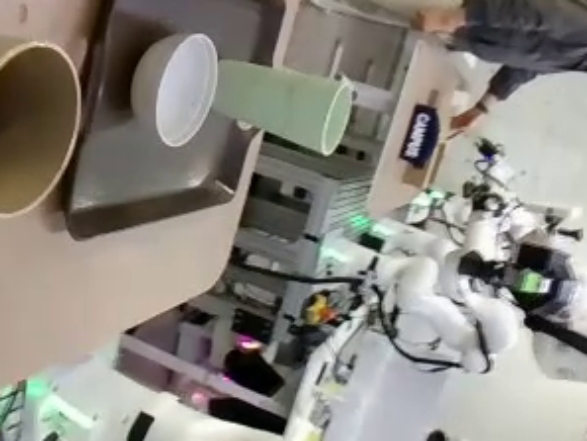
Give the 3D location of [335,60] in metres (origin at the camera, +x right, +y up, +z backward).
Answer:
(0.264, 1.010, -4.444)

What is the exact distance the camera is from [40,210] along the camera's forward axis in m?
0.63

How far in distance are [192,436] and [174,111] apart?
469mm

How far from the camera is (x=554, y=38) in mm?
2366

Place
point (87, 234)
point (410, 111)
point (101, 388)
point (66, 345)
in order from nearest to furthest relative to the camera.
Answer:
point (87, 234) < point (66, 345) < point (101, 388) < point (410, 111)

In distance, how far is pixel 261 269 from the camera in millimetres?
2511

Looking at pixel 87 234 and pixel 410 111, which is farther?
pixel 410 111

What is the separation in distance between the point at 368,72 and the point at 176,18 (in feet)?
12.80

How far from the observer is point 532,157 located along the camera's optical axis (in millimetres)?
4836

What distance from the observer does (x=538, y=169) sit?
482.4 cm

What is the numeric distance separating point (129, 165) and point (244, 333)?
2084 mm

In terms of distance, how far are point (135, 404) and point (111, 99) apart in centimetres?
49.4

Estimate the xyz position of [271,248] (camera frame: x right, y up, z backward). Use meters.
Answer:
(-0.076, -0.096, -2.514)

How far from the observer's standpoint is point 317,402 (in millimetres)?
2597

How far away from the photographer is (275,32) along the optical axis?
94.0 centimetres

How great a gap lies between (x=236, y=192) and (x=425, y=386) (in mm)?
1874

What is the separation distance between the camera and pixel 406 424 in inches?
102.49

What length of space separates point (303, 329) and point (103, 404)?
158.8 centimetres

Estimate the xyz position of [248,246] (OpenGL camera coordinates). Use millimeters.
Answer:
(-162, -91, -2560)

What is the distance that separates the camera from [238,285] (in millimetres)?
2688

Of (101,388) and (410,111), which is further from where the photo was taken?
(410,111)

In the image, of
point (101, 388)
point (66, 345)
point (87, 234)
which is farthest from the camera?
point (101, 388)
